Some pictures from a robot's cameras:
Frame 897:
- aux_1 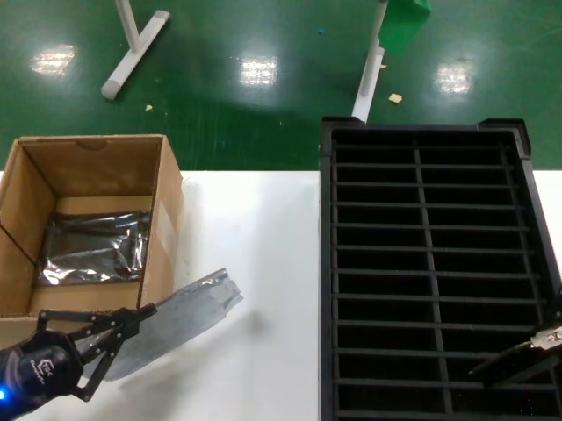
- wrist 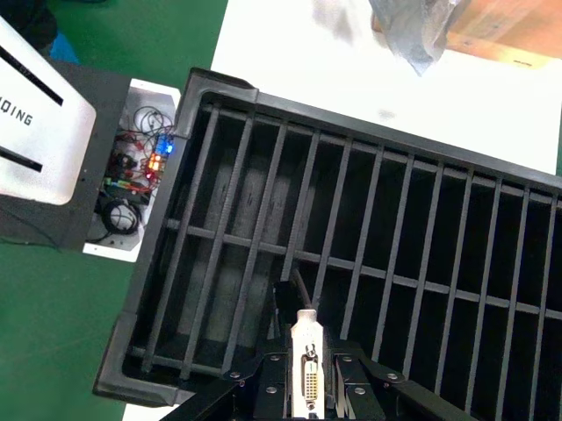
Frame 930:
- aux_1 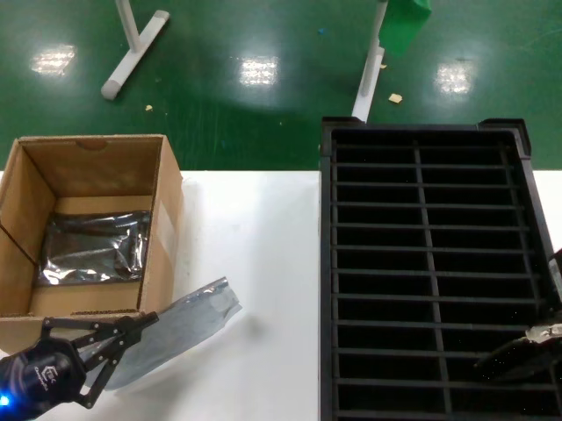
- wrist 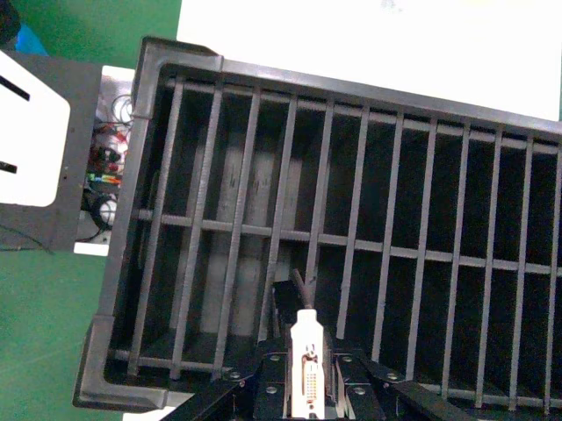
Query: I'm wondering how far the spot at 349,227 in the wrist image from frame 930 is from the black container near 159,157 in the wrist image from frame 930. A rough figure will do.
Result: 9 inches
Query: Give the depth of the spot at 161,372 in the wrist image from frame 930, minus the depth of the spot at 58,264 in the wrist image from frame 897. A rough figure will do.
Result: -34 inches
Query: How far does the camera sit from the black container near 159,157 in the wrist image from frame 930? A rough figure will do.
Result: 15 inches
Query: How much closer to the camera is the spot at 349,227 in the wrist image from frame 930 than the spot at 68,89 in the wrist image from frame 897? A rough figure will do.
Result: 18 inches
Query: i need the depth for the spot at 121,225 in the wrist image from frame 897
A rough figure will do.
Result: 42 inches
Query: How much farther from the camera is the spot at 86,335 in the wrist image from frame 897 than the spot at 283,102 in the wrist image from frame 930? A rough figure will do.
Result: 33 inches
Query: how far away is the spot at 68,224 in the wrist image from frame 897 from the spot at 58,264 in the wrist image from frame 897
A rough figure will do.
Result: 16 inches
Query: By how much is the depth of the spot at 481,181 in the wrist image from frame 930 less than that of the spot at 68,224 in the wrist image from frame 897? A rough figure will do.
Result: 20 inches
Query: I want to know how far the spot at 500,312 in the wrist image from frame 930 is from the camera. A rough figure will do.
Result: 15 inches
